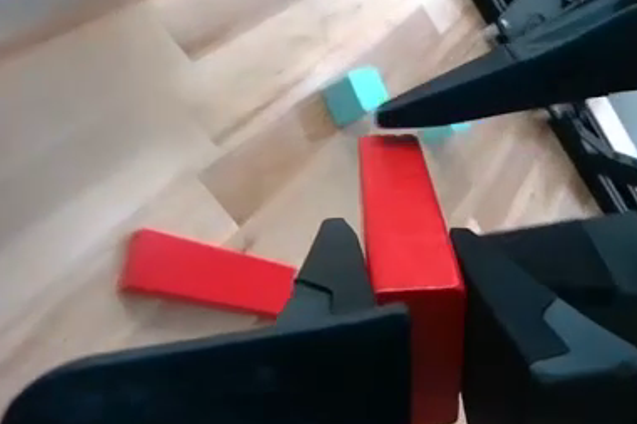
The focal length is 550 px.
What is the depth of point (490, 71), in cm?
13.1
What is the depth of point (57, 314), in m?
0.233
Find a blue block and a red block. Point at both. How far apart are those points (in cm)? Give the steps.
Blue block: pixel (354, 96), depth ≈ 36.5 cm
Red block: pixel (180, 268), depth ≈ 26.4 cm
Difference in the image plane ≈ 12.3 cm
Depth difference = 36.5 - 26.4 = 10.1 cm
Total distance = √(difference in the image plane² + depth difference²) = √(12.3² + 10.1²) = 15.9 cm
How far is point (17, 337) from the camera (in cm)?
22.0
